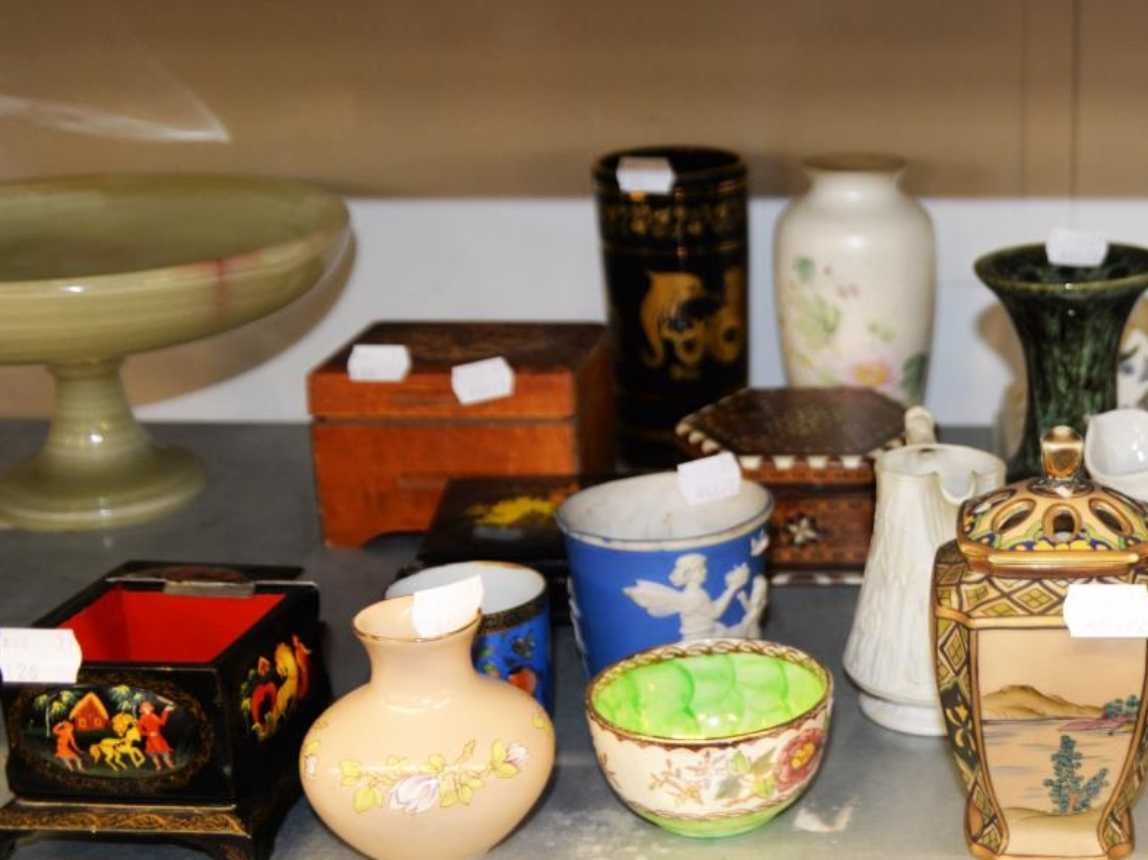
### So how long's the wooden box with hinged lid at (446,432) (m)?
around 0.160 meters

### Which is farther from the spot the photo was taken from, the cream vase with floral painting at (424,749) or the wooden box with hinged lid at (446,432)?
the wooden box with hinged lid

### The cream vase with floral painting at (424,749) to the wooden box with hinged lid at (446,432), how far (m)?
around 0.339 meters

